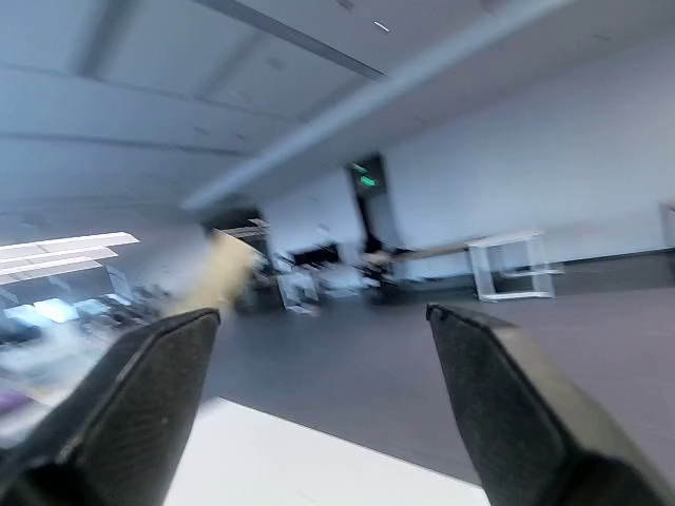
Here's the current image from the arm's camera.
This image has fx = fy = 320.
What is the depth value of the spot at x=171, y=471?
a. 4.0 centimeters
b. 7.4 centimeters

b

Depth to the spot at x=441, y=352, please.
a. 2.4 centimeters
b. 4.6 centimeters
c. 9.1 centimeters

c

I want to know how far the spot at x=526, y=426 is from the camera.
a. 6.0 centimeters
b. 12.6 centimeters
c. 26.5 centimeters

a

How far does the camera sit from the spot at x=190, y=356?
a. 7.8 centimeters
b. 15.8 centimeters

a

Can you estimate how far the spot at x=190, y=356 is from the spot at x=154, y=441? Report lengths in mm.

19 millimeters

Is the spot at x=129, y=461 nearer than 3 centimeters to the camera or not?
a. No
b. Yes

a

